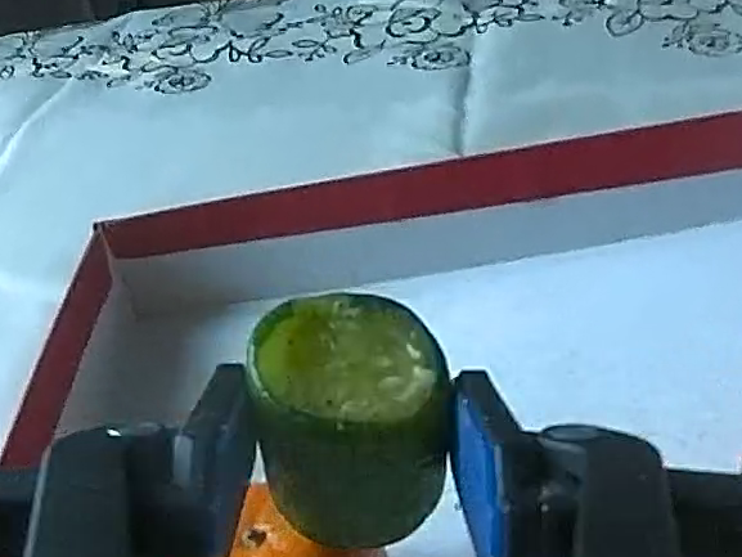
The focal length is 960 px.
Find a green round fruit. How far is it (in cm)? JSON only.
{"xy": [349, 382], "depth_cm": 13.5}
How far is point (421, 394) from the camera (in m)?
0.132
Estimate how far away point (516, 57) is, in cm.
39.7
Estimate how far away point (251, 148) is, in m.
0.375
